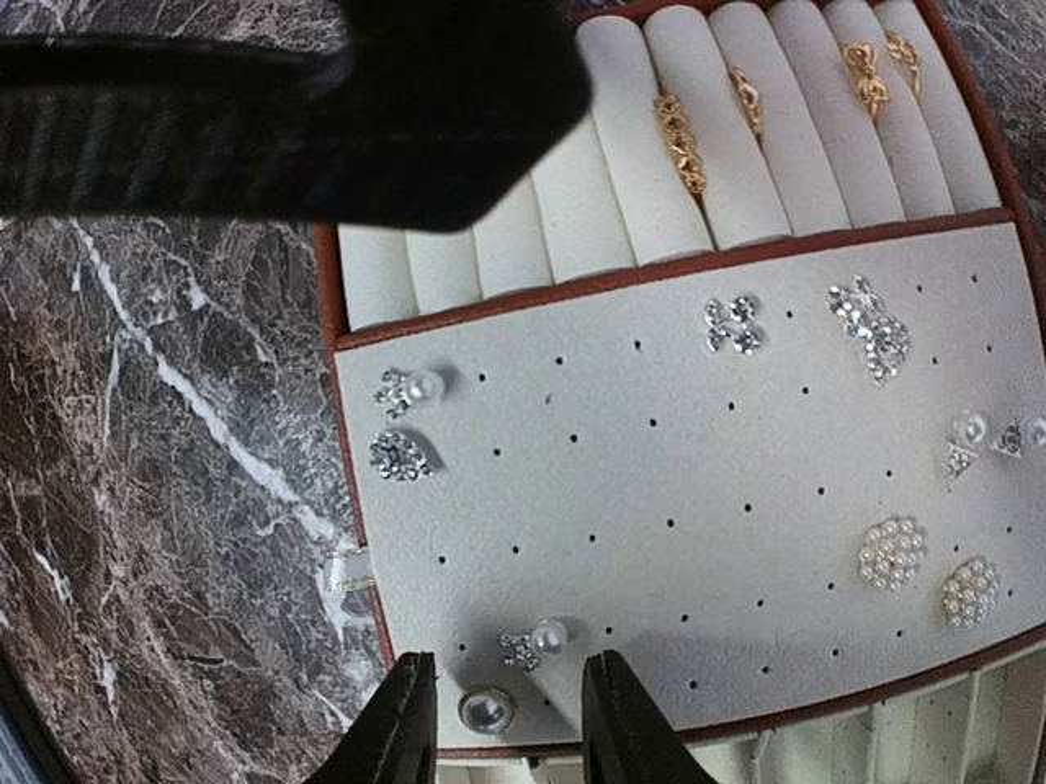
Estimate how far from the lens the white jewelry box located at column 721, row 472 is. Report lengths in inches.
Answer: Approximately 4 inches
